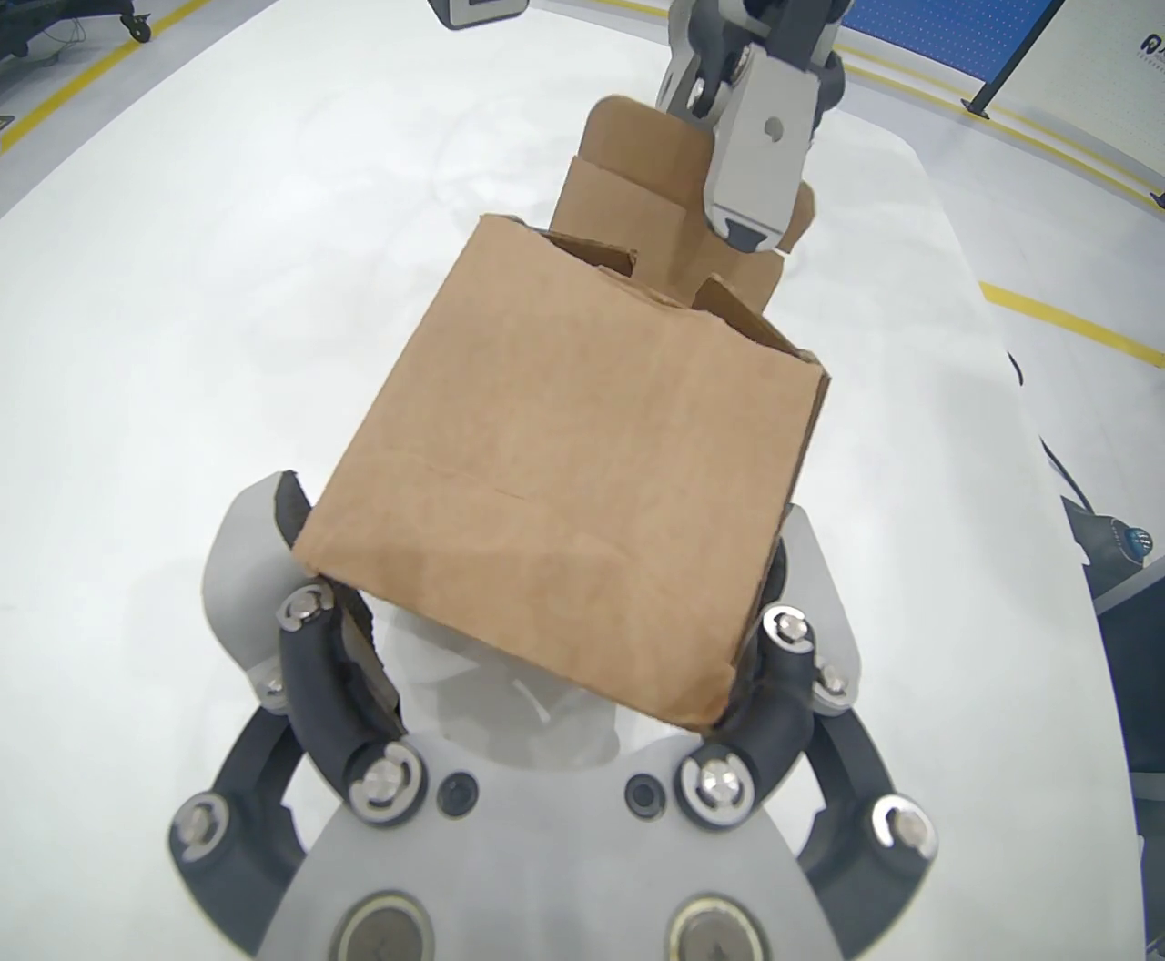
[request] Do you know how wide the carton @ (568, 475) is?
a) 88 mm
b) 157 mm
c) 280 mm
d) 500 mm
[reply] a)
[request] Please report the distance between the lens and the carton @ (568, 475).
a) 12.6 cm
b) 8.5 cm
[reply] b)
